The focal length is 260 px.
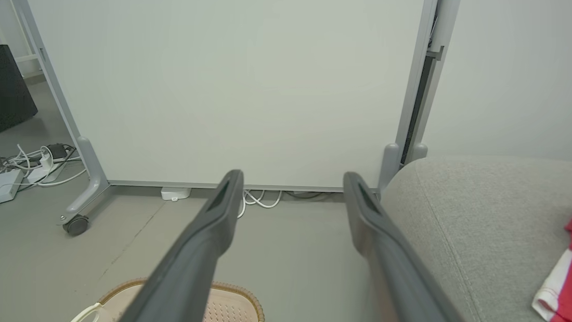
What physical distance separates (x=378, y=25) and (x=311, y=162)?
39.2 cm

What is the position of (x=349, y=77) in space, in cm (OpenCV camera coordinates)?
(15.6, -20.8, 62.8)

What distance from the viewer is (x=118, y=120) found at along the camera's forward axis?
75.4 centimetres

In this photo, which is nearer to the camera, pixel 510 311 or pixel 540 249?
pixel 510 311

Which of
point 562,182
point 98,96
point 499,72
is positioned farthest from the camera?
point 98,96

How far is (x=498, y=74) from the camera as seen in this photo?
1.905ft

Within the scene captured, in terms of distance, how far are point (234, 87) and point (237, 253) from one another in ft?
1.454

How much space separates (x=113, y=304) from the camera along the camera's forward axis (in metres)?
0.431

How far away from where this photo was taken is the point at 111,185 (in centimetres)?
97.6

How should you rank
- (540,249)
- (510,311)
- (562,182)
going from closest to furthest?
(510,311)
(540,249)
(562,182)

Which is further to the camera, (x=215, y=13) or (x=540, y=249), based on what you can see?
(x=215, y=13)

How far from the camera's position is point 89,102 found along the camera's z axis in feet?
2.410

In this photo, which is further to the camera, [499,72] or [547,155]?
[547,155]

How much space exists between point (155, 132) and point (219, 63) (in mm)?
298

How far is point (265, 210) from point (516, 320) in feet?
2.274

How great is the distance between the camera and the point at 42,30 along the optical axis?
64.1 centimetres

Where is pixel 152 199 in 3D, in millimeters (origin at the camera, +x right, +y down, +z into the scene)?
(-471, 135, 901)

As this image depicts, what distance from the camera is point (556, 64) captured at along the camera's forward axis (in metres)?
0.547

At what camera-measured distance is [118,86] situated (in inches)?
27.60

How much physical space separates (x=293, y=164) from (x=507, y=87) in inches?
23.18

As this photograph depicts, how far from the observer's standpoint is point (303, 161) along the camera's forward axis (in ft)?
2.513

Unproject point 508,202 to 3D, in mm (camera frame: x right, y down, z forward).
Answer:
(281, 53, 302)

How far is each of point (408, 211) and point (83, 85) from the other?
867 mm
